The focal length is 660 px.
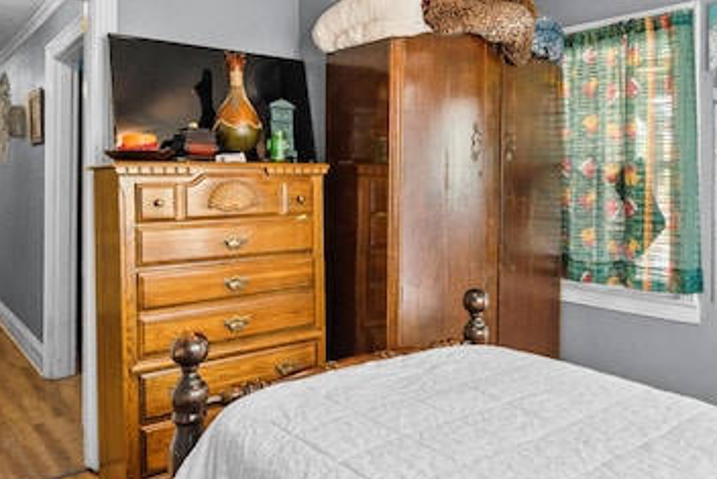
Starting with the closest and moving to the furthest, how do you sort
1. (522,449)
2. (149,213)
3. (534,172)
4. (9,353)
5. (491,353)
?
(522,449), (491,353), (149,213), (534,172), (9,353)

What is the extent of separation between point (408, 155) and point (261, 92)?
33.7 inches

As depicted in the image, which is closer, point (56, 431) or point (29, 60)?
point (56, 431)

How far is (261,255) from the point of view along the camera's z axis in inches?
112

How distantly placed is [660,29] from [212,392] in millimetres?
2596

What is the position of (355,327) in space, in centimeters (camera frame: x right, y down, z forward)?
(0, 41, 313)

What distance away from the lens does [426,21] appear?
9.46 ft

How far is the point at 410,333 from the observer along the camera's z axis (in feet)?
9.67

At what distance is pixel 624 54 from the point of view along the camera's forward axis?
3.11 metres

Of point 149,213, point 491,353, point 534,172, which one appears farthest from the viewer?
point 534,172

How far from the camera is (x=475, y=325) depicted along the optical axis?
224 cm

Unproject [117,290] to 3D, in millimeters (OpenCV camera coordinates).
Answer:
(-904, 188, 2604)

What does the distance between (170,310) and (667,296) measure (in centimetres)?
225

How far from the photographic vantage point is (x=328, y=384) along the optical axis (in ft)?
5.65

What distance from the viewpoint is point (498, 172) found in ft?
10.5

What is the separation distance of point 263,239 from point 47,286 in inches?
84.1

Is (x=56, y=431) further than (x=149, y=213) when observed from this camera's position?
Yes

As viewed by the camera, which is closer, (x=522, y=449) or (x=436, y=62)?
(x=522, y=449)

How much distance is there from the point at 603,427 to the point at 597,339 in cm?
209

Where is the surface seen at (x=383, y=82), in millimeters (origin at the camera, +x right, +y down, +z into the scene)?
(120, -697, 2874)

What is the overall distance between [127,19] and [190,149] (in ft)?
2.40

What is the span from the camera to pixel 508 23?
2.98 meters

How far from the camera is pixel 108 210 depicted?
2.67 m
